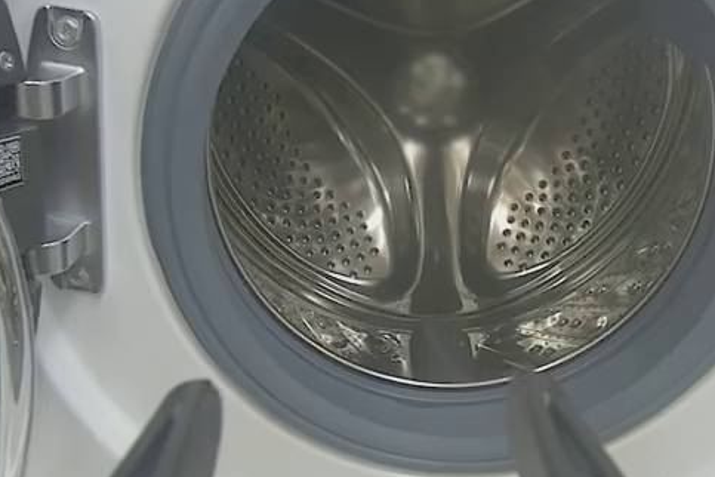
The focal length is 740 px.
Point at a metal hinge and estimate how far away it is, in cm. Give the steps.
Location: (33, 120)
Edges: (30, 41), (37, 278)
Span in the image = √((37 − 30)² + (278 − 41)²) = 237 px
True span ≈ 10.5 cm
Depth = focal length × true span ÷ span in the image = 740 × 10.5 ÷ 237 = 32.8 cm
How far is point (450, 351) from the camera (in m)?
0.437
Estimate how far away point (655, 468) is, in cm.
43.7
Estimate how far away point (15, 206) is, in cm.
30.3
